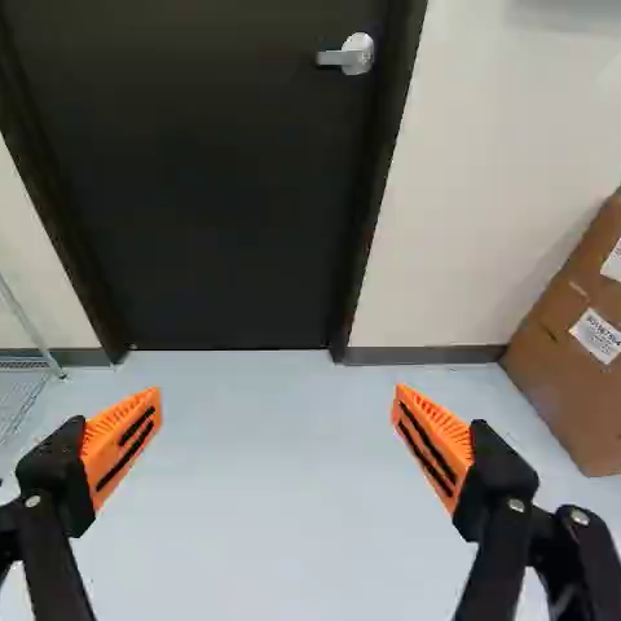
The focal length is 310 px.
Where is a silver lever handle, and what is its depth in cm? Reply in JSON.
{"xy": [349, 54], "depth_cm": 69.1}
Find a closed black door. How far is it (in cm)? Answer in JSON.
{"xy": [196, 194], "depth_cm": 94.6}
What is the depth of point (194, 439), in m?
1.049
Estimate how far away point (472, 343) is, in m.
1.250
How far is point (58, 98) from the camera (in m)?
0.776
